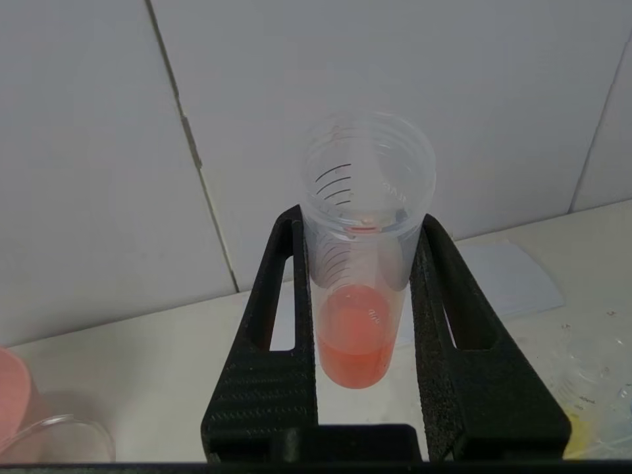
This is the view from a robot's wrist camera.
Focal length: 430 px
From where the camera sits, does point (507, 80) lie nearer than point (436, 263)?
nope
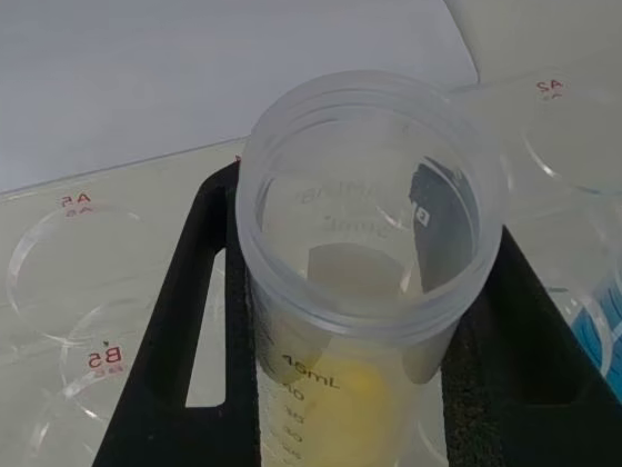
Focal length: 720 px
From where the camera sits, does point (19, 167) lie nearer than point (1, 374)?
nope
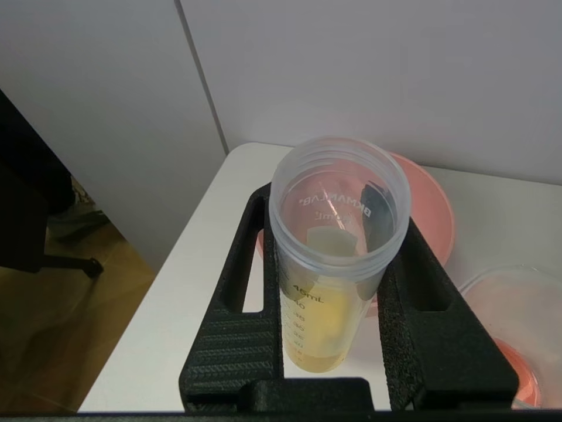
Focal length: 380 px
From where the camera sits, does point (11, 49) lie nearer than point (552, 320)?
nope
